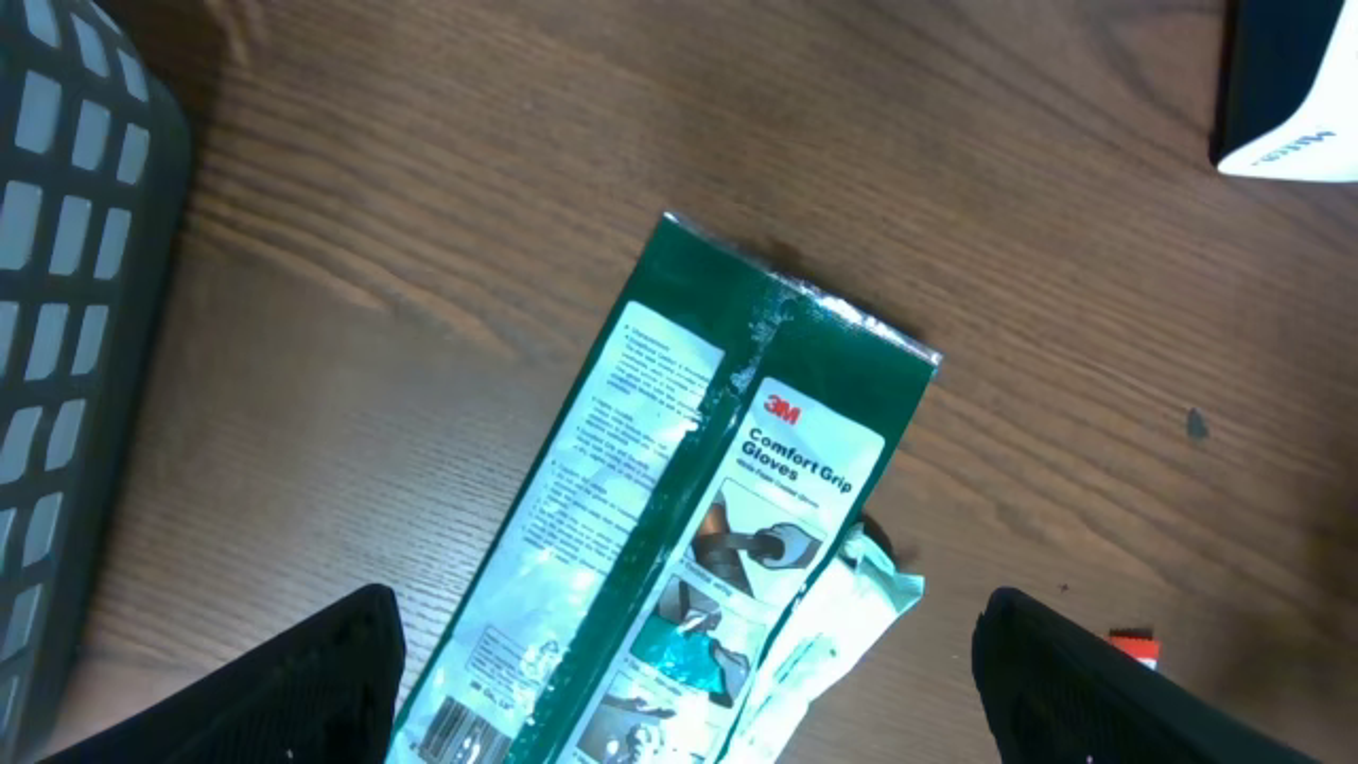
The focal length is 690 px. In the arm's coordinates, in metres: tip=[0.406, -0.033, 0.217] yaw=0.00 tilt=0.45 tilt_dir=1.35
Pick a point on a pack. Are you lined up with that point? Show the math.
Pack: pixel (680, 467)
Spot straight below the gripper: (633, 450)
Error right in the picture ≈ 0.020 m
Error up in the picture ≈ -0.007 m
Picture right, in the arm's axes = (cos(yaw), sin(yaw)) = (cos(0.00), sin(0.00)) = (1.000, 0.000)
Picture up, in the arm's axes = (-sin(yaw), cos(yaw)) = (0.000, 1.000)
Move = error right × picture right + error up × picture up = 0.020 × (1.000, 0.000) + (-0.007) × (0.000, 1.000) = (0.020, -0.007) m
New position = tip + move = (0.406, -0.033) + (0.020, -0.007) = (0.426, -0.040) m
Length of the move = √(0.020² + (-0.007)²) = 0.021 m
Lined up (within 0.02 m)? 0.021 ≥ 0.02, so no
